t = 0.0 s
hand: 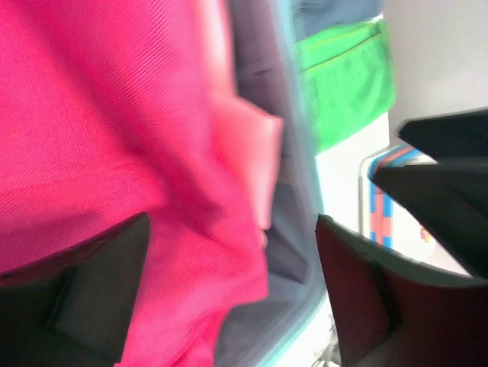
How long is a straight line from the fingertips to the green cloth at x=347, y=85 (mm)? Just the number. 338
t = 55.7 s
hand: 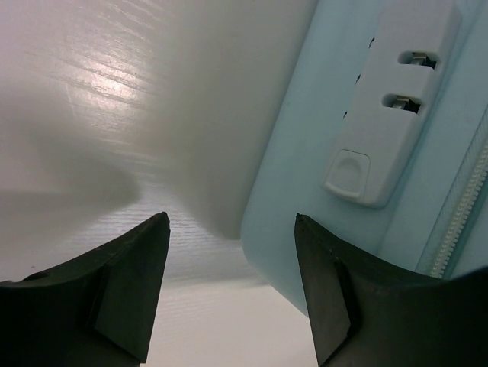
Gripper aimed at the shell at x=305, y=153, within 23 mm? no
